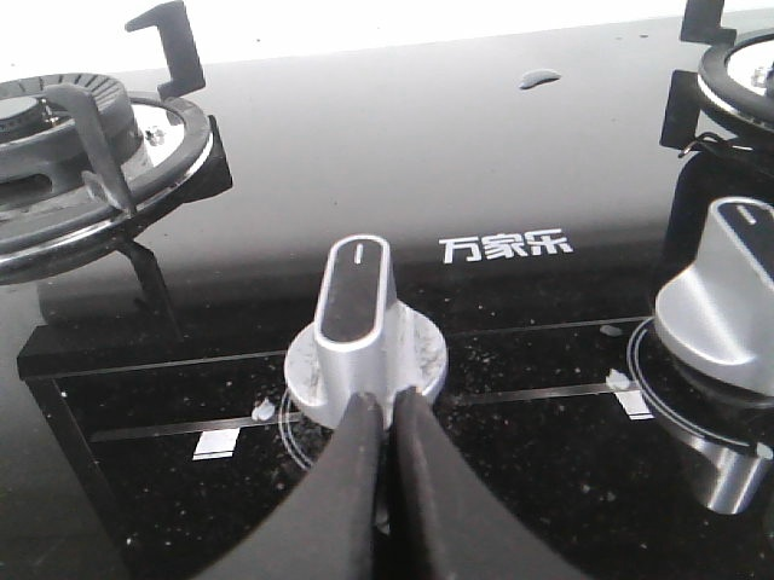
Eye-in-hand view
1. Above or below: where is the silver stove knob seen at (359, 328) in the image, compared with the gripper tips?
above
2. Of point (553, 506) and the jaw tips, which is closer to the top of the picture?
the jaw tips
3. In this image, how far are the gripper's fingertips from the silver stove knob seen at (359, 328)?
2 centimeters
